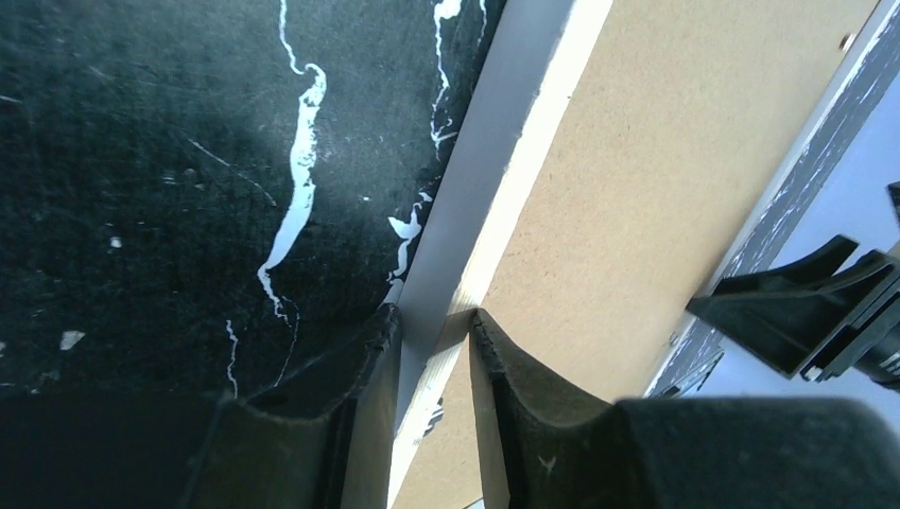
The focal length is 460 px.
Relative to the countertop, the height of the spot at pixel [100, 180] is 0mm.
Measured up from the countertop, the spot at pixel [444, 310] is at 16mm.
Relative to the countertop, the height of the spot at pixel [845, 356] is 101mm.
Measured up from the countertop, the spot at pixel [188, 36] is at 0mm.
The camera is 95mm above the countertop.
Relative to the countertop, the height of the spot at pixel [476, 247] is 18mm.
